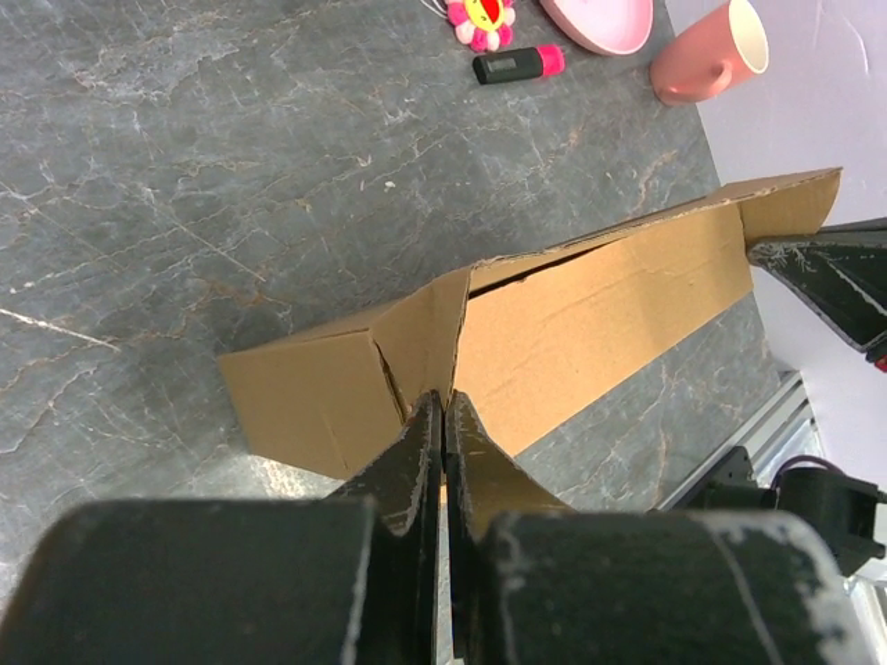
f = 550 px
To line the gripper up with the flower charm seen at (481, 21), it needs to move 2.8 centimeters to the right.
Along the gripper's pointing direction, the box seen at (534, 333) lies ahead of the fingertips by 4.7 centimeters.
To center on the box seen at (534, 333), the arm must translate right.
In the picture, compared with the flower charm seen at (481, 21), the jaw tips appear lower.
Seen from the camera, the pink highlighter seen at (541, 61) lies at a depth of 49.6 centimeters.
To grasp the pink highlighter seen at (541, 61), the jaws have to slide right.
